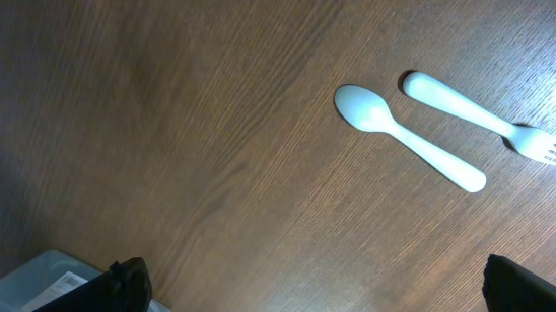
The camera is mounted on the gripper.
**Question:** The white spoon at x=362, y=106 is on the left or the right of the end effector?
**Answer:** Right.

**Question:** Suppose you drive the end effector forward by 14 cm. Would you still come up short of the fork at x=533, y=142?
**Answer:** Yes.

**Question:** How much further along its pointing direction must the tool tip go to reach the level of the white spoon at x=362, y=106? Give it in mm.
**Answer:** 203 mm.

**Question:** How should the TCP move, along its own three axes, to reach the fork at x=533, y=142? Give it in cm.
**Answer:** Right by 18.9 cm / down by 3.3 cm / forward by 18.7 cm.

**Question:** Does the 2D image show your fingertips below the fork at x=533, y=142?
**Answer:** Yes.

